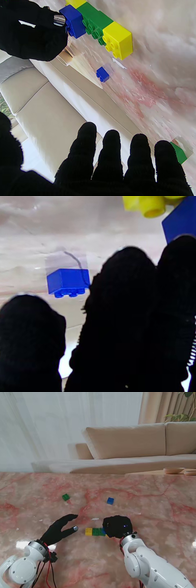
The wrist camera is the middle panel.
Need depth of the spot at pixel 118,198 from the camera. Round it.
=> Maybe 14 cm.
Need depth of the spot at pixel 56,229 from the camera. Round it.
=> Maybe 17 cm.
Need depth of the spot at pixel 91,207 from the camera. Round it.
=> Maybe 14 cm.
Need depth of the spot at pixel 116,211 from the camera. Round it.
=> Maybe 15 cm.
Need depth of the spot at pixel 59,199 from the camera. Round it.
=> Maybe 13 cm.
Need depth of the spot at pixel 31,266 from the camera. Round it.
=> Maybe 24 cm.
